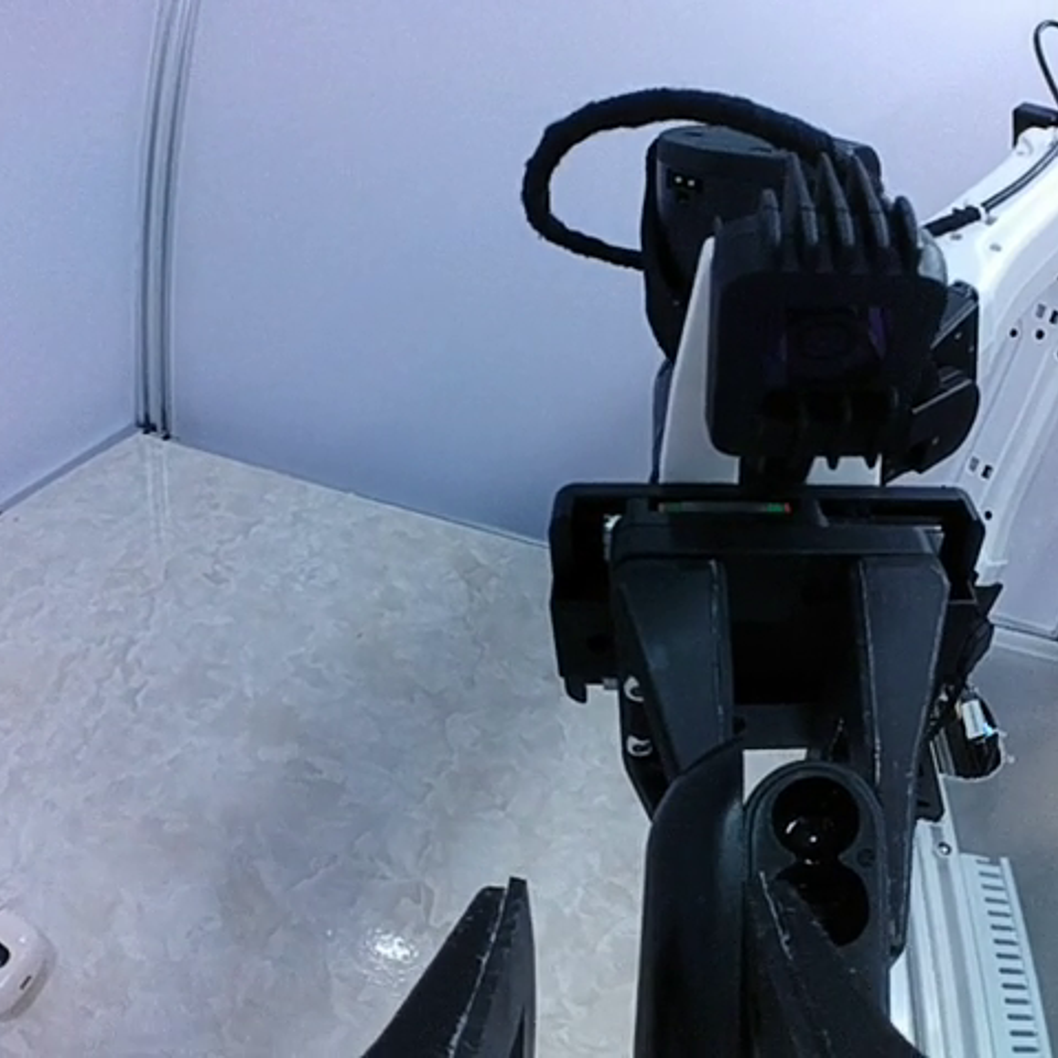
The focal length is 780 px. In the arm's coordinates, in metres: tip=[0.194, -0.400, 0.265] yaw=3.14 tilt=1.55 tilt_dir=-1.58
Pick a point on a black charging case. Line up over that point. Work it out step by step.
Black charging case: at (821, 847)
Spot straight below the gripper: (633, 916)
Error right in the image ~ 0.028 m
Error up in the image ~ 0.012 m
Image right, in the arm's axes = (cos(yaw), sin(yaw)) = (cos(3.14), sin(3.14)) = (-1.000, 0.002)
Image up, in the arm's axes = (-sin(yaw), cos(yaw)) = (-0.002, -1.000)
Move = error right * image right + error up * image up = 0.028 * (-1.000, 0.002) + 0.012 * (-0.002, -1.000) = (-0.028, -0.012) m
New position = tip + move = (0.194, -0.400) + (-0.028, -0.012) = (0.166, -0.412) m
Distance to move = sqrt((-0.028)**2 + (-0.012)**2) = 0.030 m
Lined up to begin with (within 0.02 m)? 0.030 >= 0.02, so no
